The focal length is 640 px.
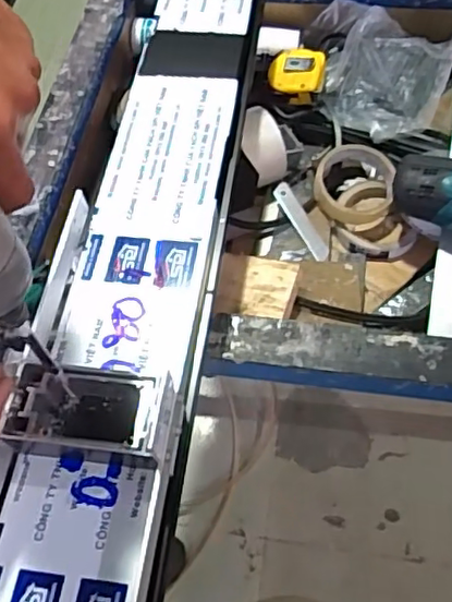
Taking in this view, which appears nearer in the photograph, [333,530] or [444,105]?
[444,105]

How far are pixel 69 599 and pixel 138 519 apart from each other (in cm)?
5.8

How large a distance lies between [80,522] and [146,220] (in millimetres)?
235

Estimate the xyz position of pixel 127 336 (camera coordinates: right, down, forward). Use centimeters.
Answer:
(-7.3, 2.6, 48.5)

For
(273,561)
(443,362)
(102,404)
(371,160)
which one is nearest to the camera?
(102,404)

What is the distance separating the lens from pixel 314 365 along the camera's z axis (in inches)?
20.48

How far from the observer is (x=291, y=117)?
74.0cm

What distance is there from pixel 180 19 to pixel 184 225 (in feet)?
0.876

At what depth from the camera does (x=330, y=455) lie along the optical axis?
1.267 meters

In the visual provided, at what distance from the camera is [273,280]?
0.602 m

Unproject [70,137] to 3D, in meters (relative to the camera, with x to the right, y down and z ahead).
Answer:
(-0.161, -0.168, 0.652)

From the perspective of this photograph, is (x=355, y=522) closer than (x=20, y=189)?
No

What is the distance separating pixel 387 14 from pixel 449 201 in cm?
30.2

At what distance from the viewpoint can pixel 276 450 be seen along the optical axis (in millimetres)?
1274

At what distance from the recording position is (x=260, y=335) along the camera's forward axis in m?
0.537

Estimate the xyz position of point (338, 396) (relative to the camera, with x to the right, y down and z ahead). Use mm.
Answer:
(232, 195, 1331)

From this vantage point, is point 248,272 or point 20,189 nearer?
point 20,189

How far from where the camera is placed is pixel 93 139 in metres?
0.717

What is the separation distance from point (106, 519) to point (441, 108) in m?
0.601

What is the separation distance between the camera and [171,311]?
49.8cm

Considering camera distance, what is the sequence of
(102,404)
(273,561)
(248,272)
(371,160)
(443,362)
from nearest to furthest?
(102,404), (443,362), (248,272), (371,160), (273,561)

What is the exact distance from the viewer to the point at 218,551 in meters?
1.201

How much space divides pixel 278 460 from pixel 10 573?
2.929ft
